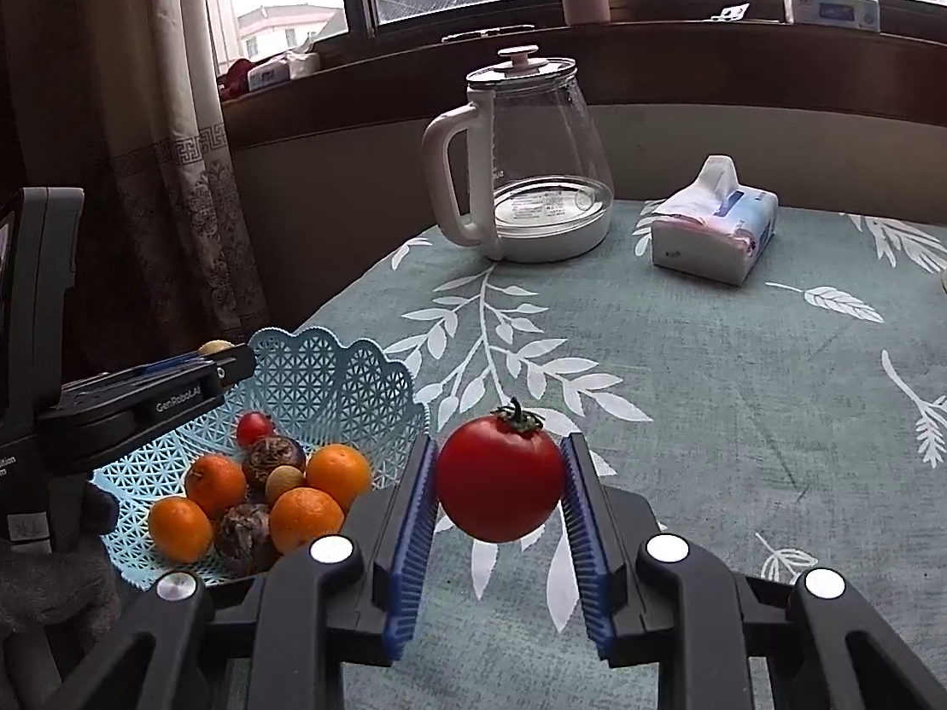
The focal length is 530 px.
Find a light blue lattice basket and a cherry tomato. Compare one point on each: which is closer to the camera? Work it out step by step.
Light blue lattice basket: pixel (325, 390), depth ≈ 34.5 cm
Cherry tomato: pixel (501, 474), depth ≈ 10.7 cm
Comparison: 10.7 < 34.5
Closer to the camera: cherry tomato
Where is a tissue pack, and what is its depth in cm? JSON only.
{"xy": [710, 228], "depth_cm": 42.6}
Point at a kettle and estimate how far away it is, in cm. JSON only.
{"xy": [539, 185], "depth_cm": 54.9}
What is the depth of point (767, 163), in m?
0.624
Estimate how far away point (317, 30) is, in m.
0.909
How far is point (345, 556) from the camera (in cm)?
7.5
